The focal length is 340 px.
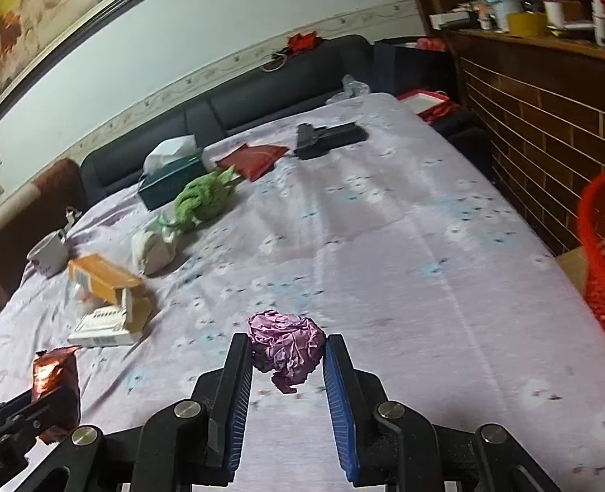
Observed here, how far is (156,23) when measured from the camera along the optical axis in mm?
1486

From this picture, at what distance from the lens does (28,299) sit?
0.52 meters

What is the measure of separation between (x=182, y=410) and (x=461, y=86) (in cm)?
143.0

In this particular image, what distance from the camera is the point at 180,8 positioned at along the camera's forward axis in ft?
4.75

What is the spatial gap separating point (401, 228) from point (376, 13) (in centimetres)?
168.2

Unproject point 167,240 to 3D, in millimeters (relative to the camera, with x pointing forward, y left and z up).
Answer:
(413, 171, 8)

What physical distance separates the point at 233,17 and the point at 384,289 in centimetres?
180.4

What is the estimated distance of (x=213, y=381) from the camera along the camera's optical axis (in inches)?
3.73

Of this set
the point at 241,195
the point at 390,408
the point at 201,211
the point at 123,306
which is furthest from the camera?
the point at 241,195

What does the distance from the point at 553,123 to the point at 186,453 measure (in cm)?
83.9

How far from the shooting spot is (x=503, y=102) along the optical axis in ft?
2.56

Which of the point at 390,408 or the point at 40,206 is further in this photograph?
the point at 40,206

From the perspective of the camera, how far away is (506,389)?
6.06 inches

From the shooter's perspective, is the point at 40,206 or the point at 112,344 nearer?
the point at 112,344

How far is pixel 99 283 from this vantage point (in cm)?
32.6

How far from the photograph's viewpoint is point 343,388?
0.09m

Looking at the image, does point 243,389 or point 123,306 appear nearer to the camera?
point 243,389

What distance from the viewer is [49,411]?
147mm

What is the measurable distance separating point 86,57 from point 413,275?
223.1 centimetres

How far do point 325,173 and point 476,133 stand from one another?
831 mm

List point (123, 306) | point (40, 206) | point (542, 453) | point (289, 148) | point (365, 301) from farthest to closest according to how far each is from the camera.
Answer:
1. point (40, 206)
2. point (289, 148)
3. point (123, 306)
4. point (365, 301)
5. point (542, 453)

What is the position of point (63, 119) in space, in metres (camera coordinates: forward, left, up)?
(1.766, 1.570, 0.857)

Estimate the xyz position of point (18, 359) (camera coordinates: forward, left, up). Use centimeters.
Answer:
(35.4, 41.6, -16.6)
